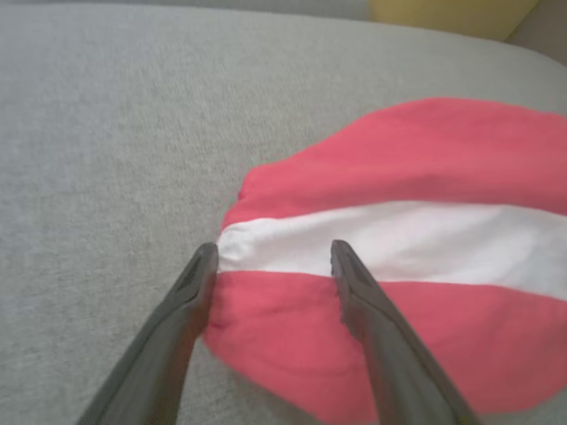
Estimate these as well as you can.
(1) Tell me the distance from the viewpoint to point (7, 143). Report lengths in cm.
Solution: 13.5 centimetres from the camera.
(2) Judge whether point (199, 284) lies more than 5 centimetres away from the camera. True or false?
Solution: true
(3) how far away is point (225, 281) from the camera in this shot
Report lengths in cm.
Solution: 10.2 centimetres or so.
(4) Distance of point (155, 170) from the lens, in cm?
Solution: Somewhere near 14.6 centimetres.
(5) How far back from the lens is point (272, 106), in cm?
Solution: 19.3 centimetres, roughly.
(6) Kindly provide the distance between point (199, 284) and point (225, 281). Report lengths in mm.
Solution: My estimate is 21 millimetres.
